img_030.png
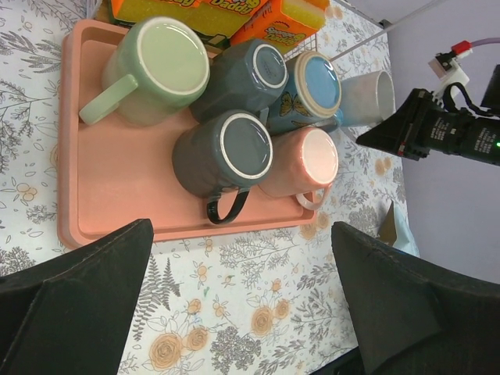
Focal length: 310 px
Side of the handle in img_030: left.
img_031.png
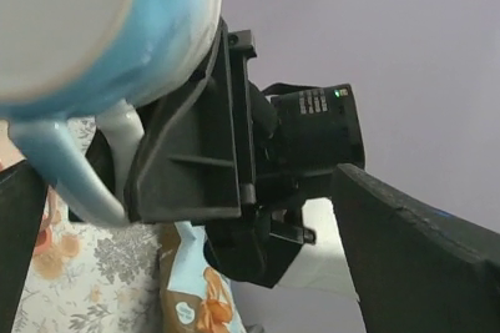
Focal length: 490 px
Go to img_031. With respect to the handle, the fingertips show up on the right side of the frame.
